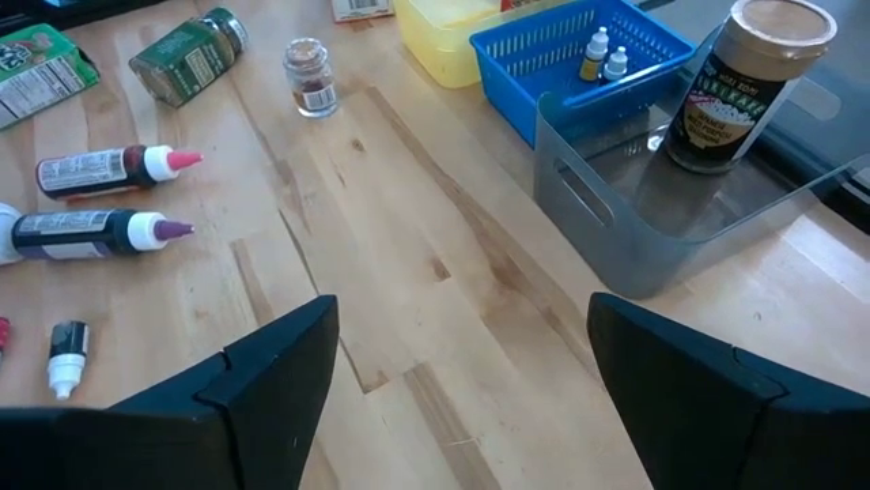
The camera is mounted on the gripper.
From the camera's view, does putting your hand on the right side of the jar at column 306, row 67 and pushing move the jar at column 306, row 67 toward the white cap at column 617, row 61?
no
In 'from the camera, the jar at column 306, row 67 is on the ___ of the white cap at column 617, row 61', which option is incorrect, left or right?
right
